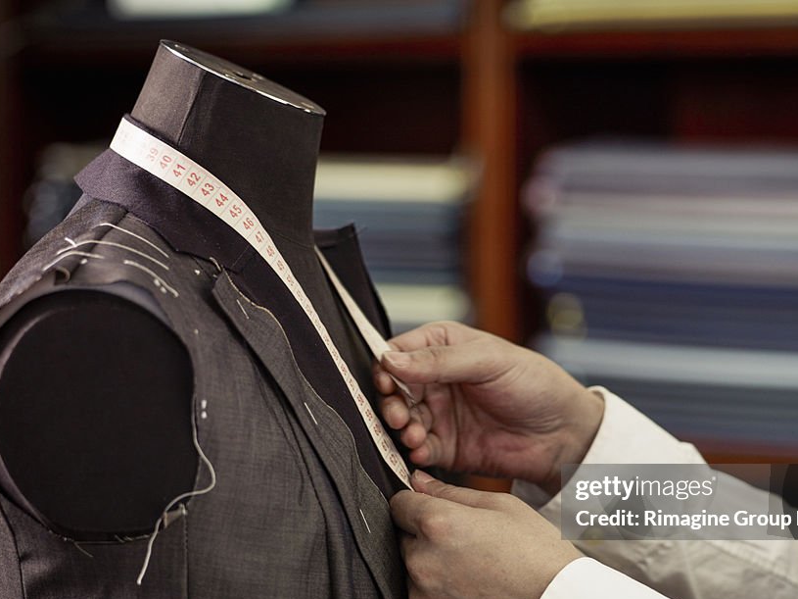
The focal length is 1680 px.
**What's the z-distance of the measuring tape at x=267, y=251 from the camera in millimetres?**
1263 mm

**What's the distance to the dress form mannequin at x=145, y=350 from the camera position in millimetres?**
1122 mm

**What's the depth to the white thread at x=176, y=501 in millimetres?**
1132 mm

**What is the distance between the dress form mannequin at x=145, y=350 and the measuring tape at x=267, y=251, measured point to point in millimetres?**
173 mm

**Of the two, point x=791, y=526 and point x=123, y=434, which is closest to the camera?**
point x=123, y=434

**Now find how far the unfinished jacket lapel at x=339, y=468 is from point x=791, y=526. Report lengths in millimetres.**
600 mm

